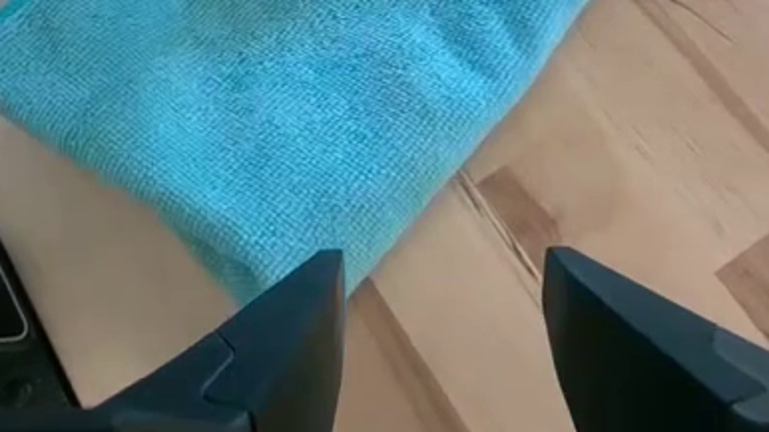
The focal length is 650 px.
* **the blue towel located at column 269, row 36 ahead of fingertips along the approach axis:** 11.6 cm.
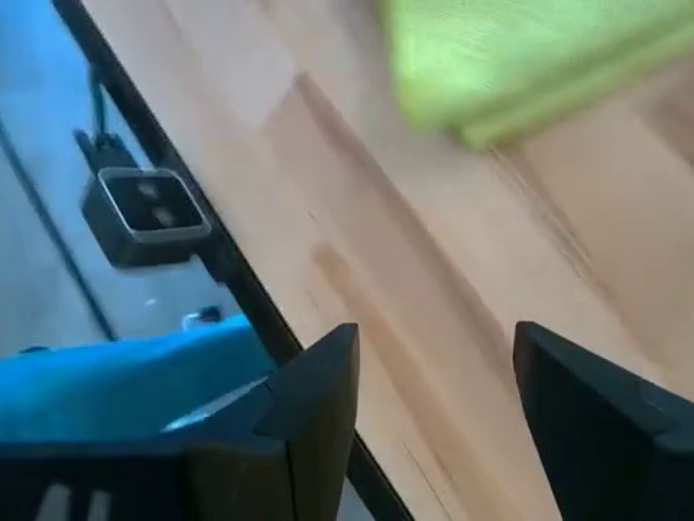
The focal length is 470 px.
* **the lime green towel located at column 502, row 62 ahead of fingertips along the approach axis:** 9.4 cm.
